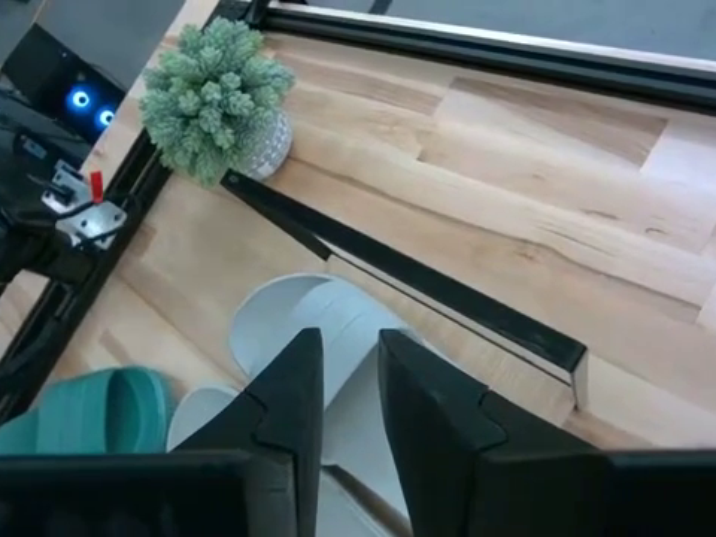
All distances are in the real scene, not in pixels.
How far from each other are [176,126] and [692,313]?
405mm

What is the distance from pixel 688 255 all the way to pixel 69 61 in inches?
75.18

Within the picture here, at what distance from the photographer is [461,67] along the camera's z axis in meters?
0.448

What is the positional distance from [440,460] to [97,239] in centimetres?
57.1

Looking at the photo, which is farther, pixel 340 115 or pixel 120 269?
pixel 120 269

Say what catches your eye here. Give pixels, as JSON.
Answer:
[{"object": "grey slide", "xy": [318, 319]}]

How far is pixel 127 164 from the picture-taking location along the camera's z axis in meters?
0.582

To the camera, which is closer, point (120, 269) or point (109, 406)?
point (109, 406)

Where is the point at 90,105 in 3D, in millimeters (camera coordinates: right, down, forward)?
(-980, -599, 1679)

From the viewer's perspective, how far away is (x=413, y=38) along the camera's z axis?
0.468 metres

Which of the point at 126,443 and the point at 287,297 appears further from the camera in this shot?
the point at 126,443

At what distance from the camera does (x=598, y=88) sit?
1.270 ft

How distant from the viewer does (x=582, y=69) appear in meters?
0.387

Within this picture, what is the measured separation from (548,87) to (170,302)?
411 mm

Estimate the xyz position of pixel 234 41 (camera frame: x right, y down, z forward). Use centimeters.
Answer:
(-10.9, -20.1, 41.6)

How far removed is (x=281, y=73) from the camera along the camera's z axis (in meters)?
0.435

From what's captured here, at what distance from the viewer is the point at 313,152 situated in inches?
19.23

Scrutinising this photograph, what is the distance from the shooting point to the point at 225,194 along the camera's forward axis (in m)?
0.521
